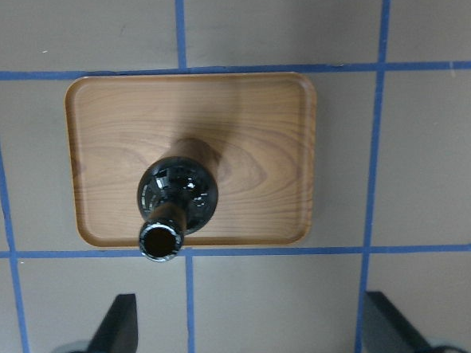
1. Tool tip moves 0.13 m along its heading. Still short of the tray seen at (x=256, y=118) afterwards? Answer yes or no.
Yes
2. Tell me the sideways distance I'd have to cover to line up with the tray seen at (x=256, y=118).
Right 0.035 m
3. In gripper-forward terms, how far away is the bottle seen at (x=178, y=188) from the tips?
0.148 m
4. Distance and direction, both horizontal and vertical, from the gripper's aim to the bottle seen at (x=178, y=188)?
Left 0.046 m, up 0.026 m
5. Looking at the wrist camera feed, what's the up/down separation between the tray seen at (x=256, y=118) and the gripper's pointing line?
Up 0.089 m
